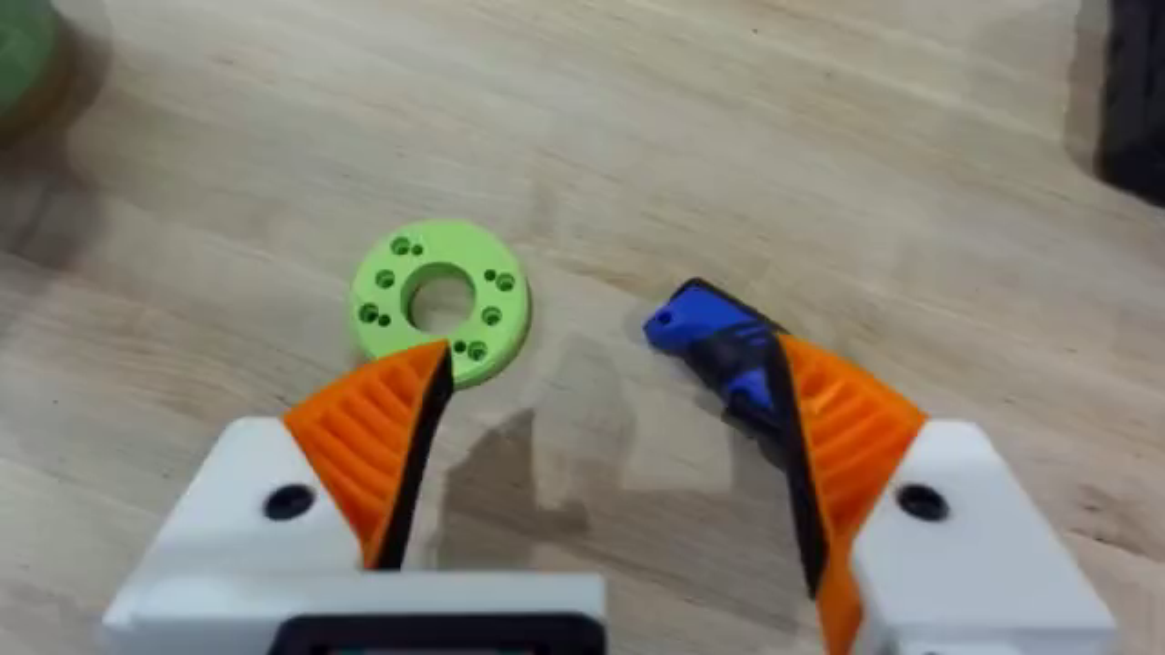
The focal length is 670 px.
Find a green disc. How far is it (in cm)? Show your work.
Position in the image: (439, 248)
Opposite edges: (359, 270), (527, 326)
Apparent size = sqrt((527 - 359)^2 + (326 - 270)^2) = 177 px
Real size: about 9.0 cm
Distance from the camera = focal length * real size / apparent size = 670 * 9.0 / 177 = 34.1 cm
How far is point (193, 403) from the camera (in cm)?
33.4
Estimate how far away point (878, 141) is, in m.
0.40
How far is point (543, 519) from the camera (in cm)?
32.6
